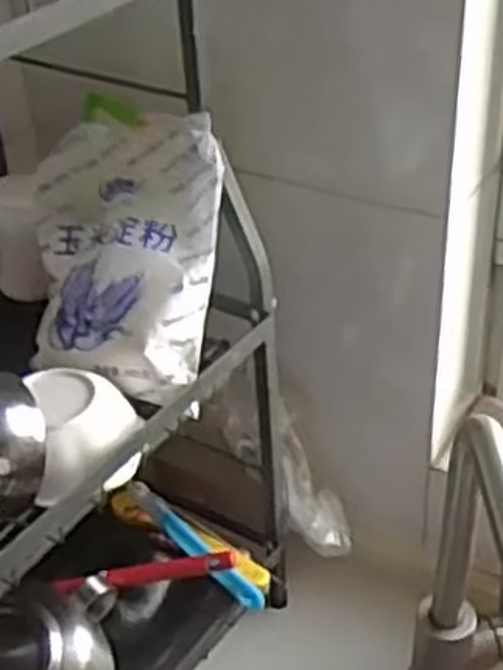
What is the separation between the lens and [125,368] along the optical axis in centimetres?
63.2

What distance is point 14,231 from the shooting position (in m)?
0.753

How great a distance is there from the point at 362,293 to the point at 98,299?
12.21 inches

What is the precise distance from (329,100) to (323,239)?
0.116m

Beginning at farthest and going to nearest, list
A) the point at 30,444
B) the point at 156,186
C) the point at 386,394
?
the point at 386,394 > the point at 156,186 > the point at 30,444

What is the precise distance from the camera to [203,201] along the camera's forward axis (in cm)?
64.3

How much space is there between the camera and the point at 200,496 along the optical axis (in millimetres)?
970

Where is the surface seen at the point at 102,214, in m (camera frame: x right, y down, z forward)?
(-0.100, -0.080, 0.678)

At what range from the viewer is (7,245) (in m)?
0.759

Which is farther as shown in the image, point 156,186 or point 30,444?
point 156,186

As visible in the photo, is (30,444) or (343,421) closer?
(30,444)

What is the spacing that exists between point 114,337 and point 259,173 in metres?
0.223

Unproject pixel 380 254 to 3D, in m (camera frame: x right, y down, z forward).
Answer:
(0.111, -0.068, 0.869)

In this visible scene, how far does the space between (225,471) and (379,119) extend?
371 mm

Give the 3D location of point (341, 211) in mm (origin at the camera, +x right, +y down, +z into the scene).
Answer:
(75, -102, 840)

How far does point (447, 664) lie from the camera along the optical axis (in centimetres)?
76.0

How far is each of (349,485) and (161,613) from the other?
0.791 feet

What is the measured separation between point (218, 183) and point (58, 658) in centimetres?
33.1

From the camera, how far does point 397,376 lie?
3.015 ft

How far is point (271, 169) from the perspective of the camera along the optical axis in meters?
0.796

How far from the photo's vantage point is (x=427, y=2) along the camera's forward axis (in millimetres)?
781

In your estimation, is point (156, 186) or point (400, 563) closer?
point (156, 186)

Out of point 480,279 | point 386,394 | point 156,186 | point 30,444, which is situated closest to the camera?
point 30,444
